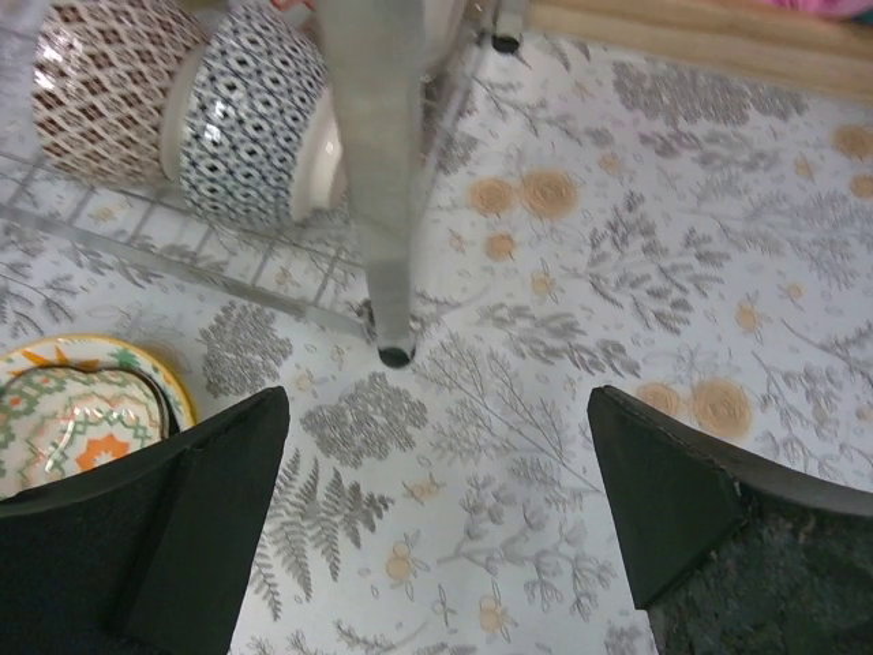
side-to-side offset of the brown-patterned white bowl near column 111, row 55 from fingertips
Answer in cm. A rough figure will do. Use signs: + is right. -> -15
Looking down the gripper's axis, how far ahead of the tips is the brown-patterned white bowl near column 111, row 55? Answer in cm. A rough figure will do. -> 16
